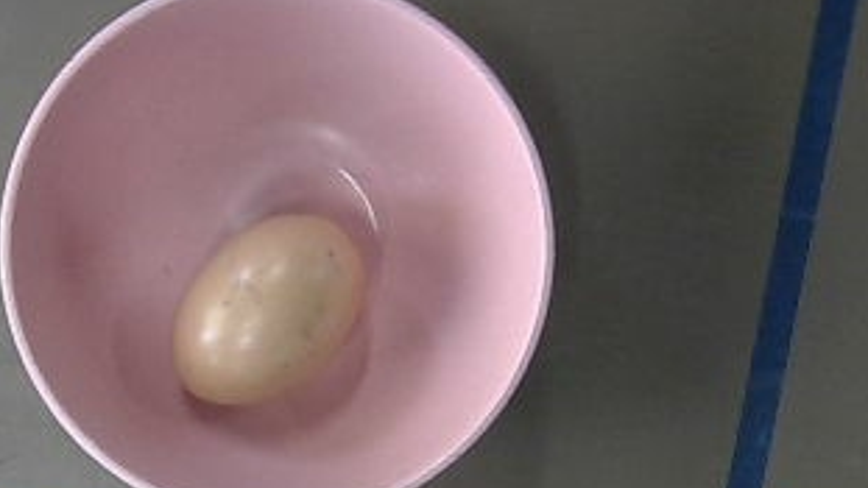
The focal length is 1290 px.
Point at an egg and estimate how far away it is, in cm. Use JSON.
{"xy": [266, 319], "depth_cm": 34.0}
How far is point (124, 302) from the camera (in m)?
0.356
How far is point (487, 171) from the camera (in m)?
0.324
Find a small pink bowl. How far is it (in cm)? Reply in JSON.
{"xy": [241, 98], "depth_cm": 34.5}
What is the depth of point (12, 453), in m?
0.380
